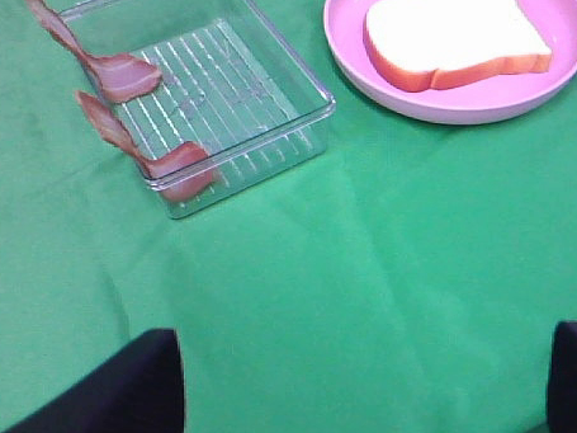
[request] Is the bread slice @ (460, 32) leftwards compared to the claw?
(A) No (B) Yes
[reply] A
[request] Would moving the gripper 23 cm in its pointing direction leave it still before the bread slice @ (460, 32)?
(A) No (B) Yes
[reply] B
